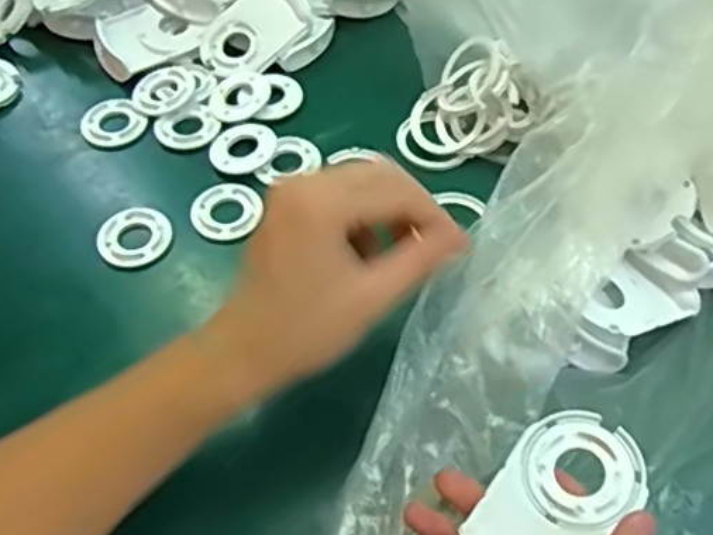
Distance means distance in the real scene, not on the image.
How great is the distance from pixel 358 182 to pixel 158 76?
0.287 metres

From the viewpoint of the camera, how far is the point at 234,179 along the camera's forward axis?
0.530 meters

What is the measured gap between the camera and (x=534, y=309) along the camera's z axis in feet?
1.384

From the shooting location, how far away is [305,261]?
342 millimetres

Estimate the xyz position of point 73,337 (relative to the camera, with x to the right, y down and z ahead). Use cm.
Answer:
(-16.1, 4.0, 46.5)

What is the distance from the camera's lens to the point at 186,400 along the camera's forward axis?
1.158ft

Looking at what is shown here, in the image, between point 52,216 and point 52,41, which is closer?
point 52,216

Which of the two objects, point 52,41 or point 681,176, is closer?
point 681,176

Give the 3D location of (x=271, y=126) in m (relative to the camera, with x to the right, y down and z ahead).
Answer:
(-0.059, -0.099, 0.565)

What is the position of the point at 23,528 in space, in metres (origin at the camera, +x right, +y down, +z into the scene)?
(-0.137, 0.108, 0.339)

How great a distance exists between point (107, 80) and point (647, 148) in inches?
15.03

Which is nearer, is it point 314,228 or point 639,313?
point 314,228

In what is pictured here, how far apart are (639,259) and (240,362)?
24.3cm

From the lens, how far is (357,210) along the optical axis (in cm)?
34.8

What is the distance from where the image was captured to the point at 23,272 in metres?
0.481

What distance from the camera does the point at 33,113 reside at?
57.8 centimetres

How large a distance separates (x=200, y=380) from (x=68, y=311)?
0.514 feet

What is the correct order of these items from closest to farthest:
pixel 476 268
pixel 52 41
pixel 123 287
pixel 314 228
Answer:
pixel 314 228 < pixel 476 268 < pixel 123 287 < pixel 52 41

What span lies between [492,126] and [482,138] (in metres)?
0.010

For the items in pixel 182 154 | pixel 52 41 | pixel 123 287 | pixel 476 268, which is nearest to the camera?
pixel 476 268

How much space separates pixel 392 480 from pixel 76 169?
0.304 m

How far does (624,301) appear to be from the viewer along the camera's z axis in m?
0.445

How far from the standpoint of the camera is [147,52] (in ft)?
1.957
